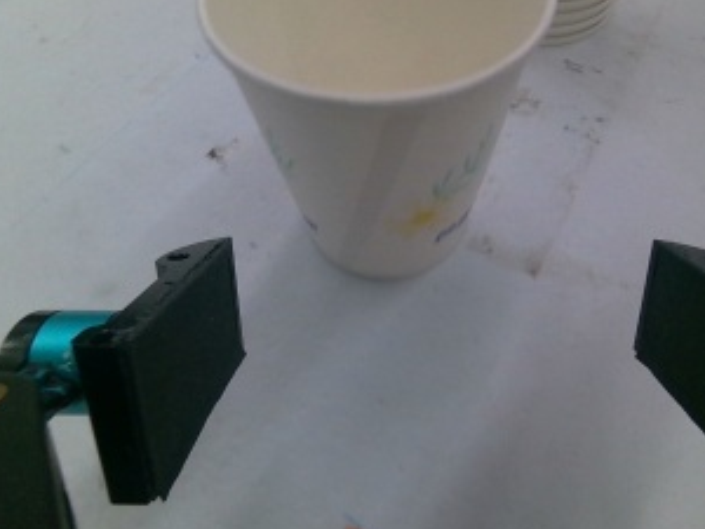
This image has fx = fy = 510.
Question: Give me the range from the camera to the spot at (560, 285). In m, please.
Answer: ~0.153 metres.

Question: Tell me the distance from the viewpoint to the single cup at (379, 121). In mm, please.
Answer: ~90 millimetres.

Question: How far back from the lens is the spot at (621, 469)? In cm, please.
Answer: ~12.6 centimetres.

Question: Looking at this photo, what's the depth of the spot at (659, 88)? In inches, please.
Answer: ~7.6 inches.

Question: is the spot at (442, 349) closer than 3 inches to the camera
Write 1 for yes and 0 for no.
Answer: 0

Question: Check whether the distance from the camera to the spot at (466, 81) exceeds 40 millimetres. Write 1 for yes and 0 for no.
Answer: 1

